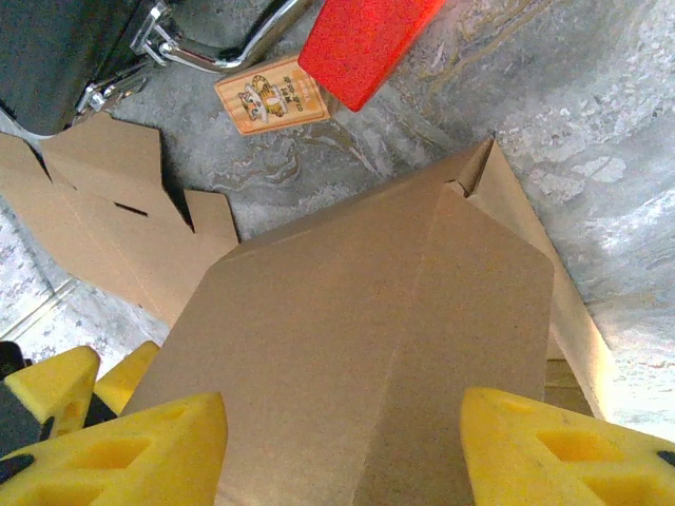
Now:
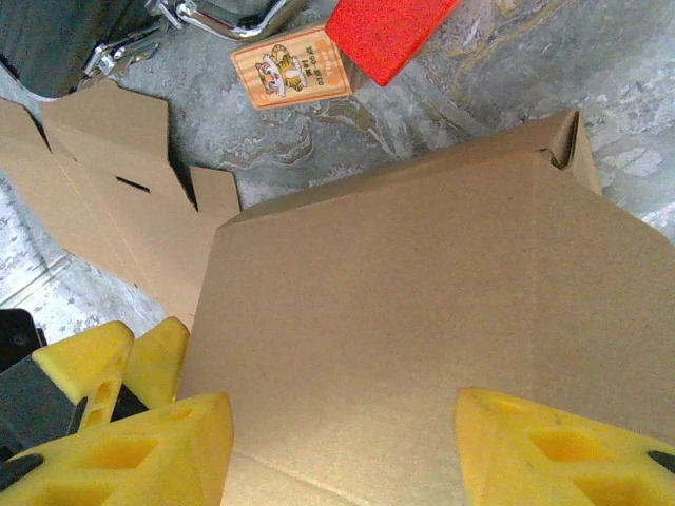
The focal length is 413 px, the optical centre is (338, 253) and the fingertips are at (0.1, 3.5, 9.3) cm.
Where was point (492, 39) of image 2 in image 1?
[457, 61]
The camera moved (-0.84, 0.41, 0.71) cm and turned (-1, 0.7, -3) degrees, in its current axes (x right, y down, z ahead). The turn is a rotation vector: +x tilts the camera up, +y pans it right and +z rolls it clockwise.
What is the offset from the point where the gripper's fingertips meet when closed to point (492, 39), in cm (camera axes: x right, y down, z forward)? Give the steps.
Match in image 1: (457, 61)
Lens distortion: small
Without the rotation = (457, 61) rotated by (1, -0.7, 3) degrees = (463, 59)
Parallax in x = 463 - 492 = -29 px
Pixels from centre = 463 - 338 = 125 px
Depth = (focal length × move right - pixels from centre × move ahead) / parallax = (413 × (-0.84) - 125 × 0.71) / (-29) = (-346.92 - 88.75) / (-29) = -435.67 / (-29) = 15.0 cm
Right of the camera = (x - centre x) × depth / focal length = (492 - 338) × 15.0 / 413 = 5.6 cm
Down from the camera = (y - centre y) × depth / focal length = (39 - 253) × 15.0 / 413 = -7.8 cm
Offset = (right, down, depth) - fingertips = (5.6, -7.8, 15.0) - (0.1, 3.5, 9.3) = (5.5, -11.3, 5.7) cm
Between the fingers? no
